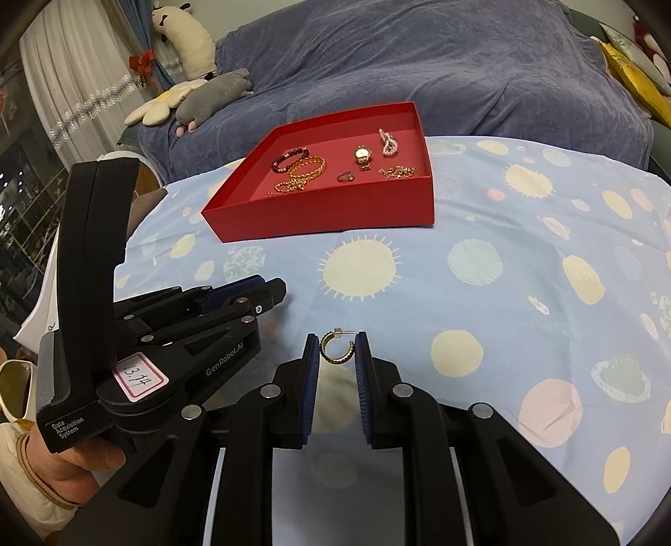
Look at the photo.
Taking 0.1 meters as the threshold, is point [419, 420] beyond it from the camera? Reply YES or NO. NO.
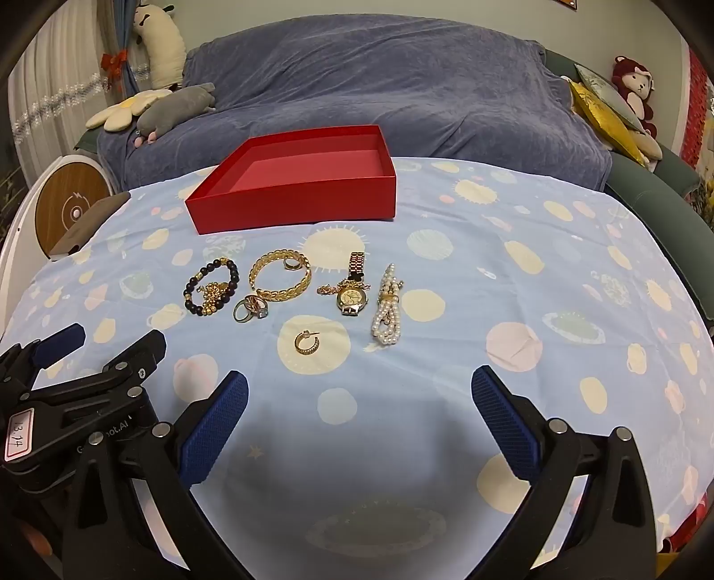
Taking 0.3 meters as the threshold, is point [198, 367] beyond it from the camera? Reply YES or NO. NO.
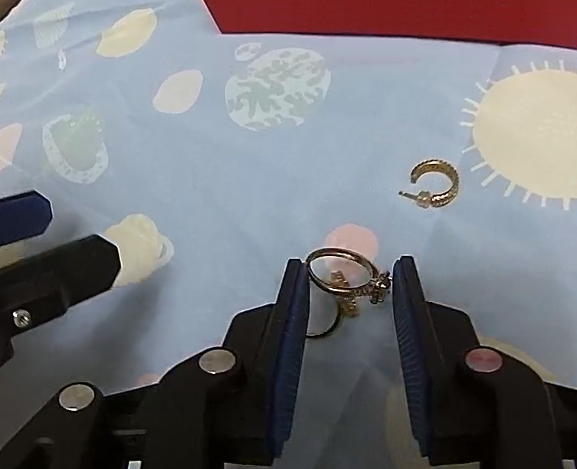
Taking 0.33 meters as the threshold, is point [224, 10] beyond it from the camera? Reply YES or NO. NO.
